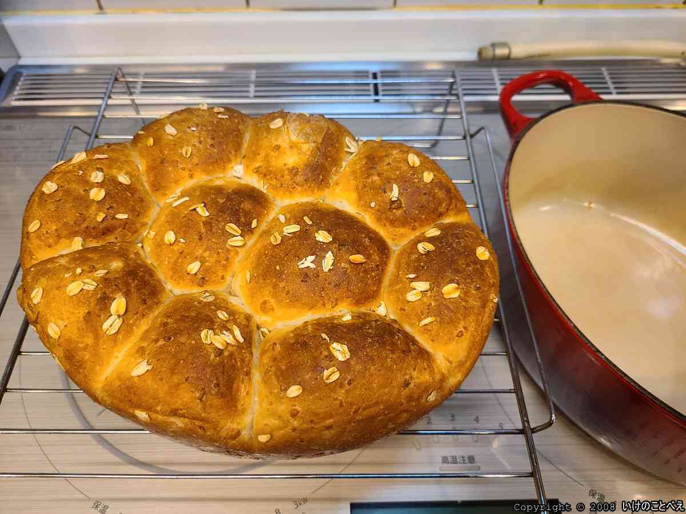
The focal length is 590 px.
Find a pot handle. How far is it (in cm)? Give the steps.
Pixel: (537, 80)
Edge pixels: (500, 109), (578, 81)
Size in the image = √((578 − 500)² + (109 − 81)²) = 83 px
Real size ≈ 5.8 cm
Depth = focal length × real size / size in the image = 590 × 5.8 / 83 = 41.2 cm
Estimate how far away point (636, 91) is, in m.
0.510
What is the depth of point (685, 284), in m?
0.437
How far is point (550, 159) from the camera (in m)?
0.447
